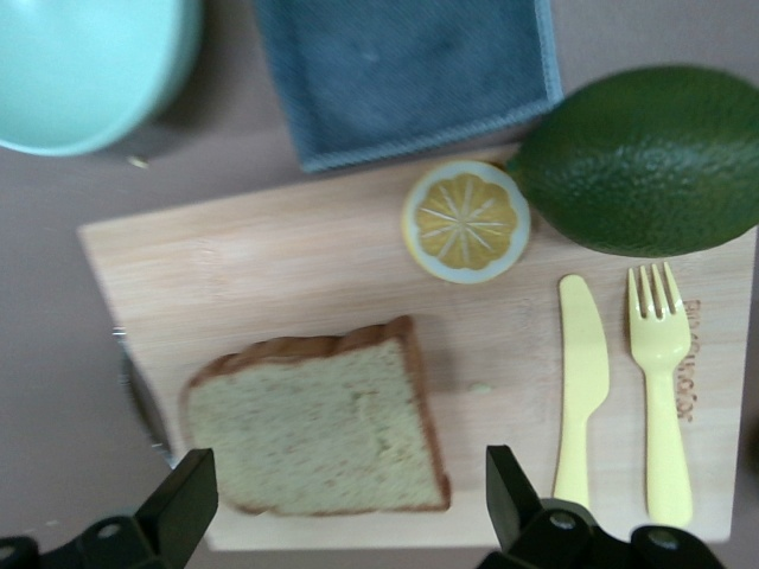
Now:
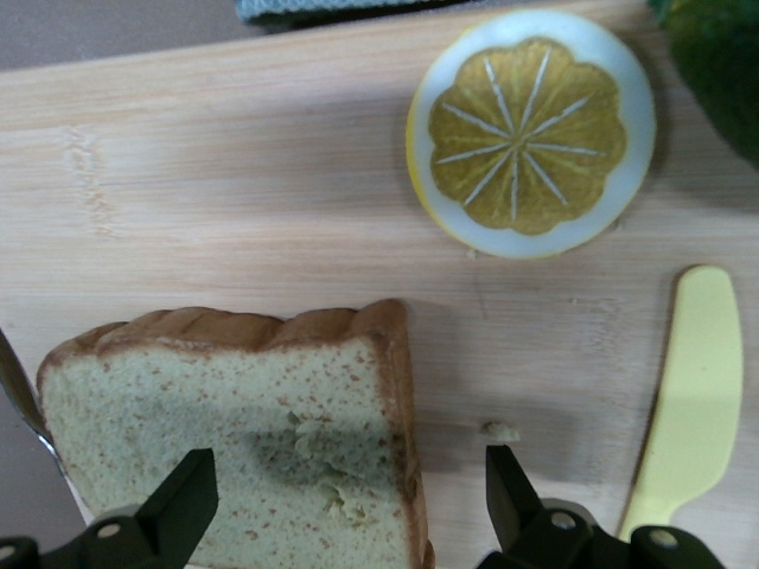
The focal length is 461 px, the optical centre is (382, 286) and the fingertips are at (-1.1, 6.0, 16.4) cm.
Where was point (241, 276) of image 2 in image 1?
[310, 314]
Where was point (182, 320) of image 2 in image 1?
[276, 345]
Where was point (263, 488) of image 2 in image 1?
[336, 447]
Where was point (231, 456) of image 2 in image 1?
[315, 428]
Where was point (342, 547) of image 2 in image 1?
[391, 479]
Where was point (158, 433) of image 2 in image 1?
[265, 421]
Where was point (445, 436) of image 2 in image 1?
[446, 396]
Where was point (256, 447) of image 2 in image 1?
[331, 419]
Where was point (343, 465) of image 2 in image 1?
[387, 421]
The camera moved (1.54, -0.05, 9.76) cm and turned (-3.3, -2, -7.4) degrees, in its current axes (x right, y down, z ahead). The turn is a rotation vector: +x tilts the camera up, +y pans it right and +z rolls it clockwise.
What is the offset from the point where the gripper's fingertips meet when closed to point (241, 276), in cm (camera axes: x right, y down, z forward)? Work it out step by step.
Match in image 1: (310, 314)
Lens distortion: small
Corrected for the turn = (310, 314) rotated by (3.3, 2, 7.4) degrees = (325, 279)
Shift in x = 325 - 241 = 84 px
Pixels from centre = 325 - 382 = -57 px
Depth = (focal length × move right - pixels from centre × move ahead) / shift = (461 × 1.54 - (-57) × 9.76) / 84 = (709.94 - (-556.32)) / 84 = 1266.26 / 84 = 15.1 cm
Right of the camera = (x - centre x) × depth / focal length = (241 - 382) × 15.1 / 461 = -4.6 cm
Down from the camera = (y - centre y) × depth / focal length = (276 - 286) × 15.1 / 461 = -0.3 cm
From the fingertips = (right, down, depth) - fingertips = (-4.6, -0.3, 15.1) - (-1.1, 6.0, 16.4) = (-3.5, -6.3, -1.3) cm
If I closed now, would that point be between the fingertips? no
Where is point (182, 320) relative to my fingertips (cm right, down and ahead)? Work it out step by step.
Match in image 1: (276, 345)
Lens distortion: small
Corrected for the turn = (276, 345) rotated by (3.3, 2, 7.4) degrees = (288, 305)
Shift in x = 288 - 182 = 106 px
Pixels from centre = 288 - 382 = -94 px
Depth = (focal length × move right - pixels from centre × move ahead) / shift = (461 × 1.54 - (-94) × 9.76) / 106 = (709.94 - (-917.44)) / 106 = 1627.38 / 106 = 15.4 cm
Right of the camera = (x - centre x) × depth / focal length = (182 - 382) × 15.4 / 461 = -6.7 cm
Down from the camera = (y - centre y) × depth / focal length = (320 - 286) × 15.4 / 461 = 1.1 cm
From the fingertips = (right, down, depth) - fingertips = (-6.7, 1.1, 15.4) - (-1.1, 6.0, 16.4) = (-5.6, -4.9, -1.0) cm
If I closed now, would that point be between the fingertips? no
